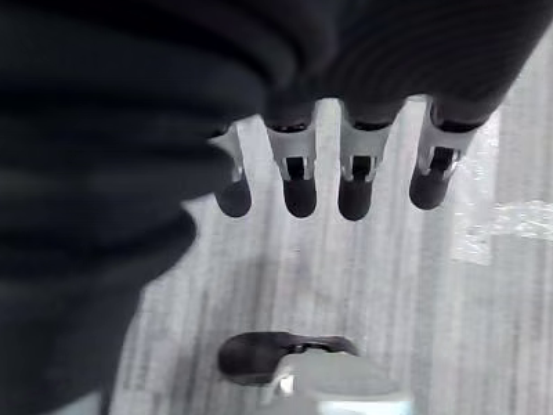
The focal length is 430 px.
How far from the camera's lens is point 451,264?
56.5 centimetres

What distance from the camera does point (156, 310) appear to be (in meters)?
0.591

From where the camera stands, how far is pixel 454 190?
57.3 cm

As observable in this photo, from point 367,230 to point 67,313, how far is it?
53.5 centimetres

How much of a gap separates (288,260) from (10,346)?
1.718 feet

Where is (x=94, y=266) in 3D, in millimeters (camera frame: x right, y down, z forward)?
(-26, 9, 64)

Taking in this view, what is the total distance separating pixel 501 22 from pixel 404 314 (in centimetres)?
53.6

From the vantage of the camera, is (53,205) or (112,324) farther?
(112,324)

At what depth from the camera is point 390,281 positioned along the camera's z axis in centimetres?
57.0

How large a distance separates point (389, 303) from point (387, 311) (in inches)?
0.44

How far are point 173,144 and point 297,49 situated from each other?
2.4 cm

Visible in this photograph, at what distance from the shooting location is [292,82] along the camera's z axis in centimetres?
8.4

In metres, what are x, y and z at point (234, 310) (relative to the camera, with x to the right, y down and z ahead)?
(-0.056, 0.139, 0.583)

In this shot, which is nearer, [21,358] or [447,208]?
[21,358]

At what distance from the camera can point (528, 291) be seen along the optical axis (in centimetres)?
55.3

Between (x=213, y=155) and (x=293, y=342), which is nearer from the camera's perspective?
(x=213, y=155)

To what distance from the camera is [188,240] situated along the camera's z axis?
0.079m

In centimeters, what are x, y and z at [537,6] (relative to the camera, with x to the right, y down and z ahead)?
(4.2, -3.2, 7.1)

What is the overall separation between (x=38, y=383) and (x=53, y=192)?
37 millimetres

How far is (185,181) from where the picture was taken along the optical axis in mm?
70

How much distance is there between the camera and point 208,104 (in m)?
0.065

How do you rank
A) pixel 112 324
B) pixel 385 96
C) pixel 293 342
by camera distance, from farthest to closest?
pixel 293 342 → pixel 385 96 → pixel 112 324

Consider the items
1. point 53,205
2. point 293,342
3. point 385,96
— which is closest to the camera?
point 53,205
